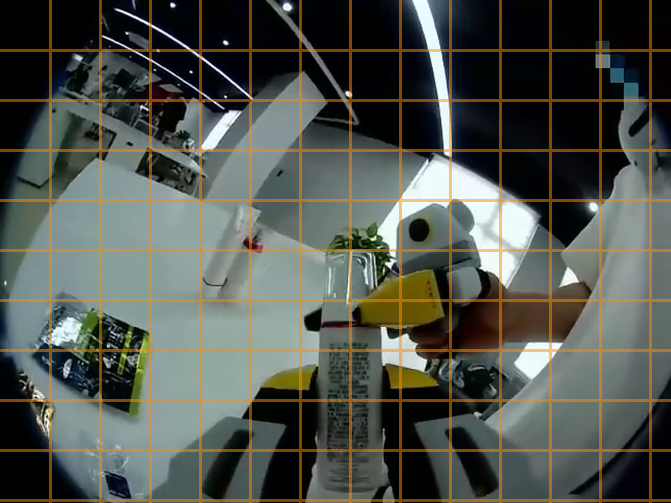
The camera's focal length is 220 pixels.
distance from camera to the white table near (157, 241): 0.36m
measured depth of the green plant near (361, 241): 1.22m
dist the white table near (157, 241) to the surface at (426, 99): 2.82m
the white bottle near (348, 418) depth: 0.08m
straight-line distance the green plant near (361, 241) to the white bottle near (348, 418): 1.16m
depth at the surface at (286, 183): 3.32m
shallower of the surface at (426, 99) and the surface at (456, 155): The surface at (426, 99)
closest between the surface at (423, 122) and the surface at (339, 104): The surface at (423, 122)
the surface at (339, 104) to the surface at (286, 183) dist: 1.55m
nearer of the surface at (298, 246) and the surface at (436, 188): The surface at (298, 246)
